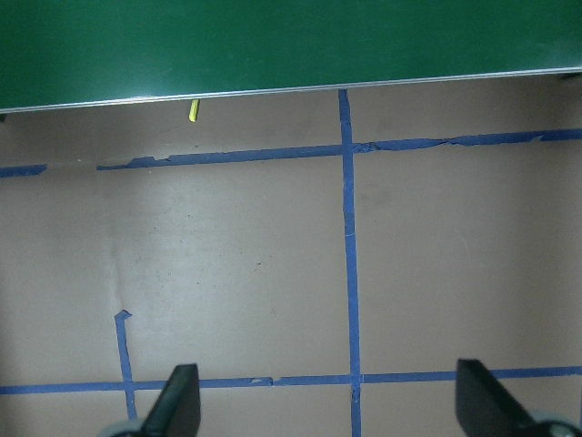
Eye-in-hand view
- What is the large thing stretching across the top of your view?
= A flat, shiny green panel
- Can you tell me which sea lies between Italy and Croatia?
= The Adriatic Sea lies between Italy and Croatia.
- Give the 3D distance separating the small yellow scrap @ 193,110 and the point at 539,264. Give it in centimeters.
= 37.2
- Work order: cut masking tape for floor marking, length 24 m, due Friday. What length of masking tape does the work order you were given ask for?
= The work order asks for 24 m of masking tape.
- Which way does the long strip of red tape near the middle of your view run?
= It's blue tape, running vertically.
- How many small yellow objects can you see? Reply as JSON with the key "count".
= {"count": 1}
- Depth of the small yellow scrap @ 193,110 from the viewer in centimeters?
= 39.9
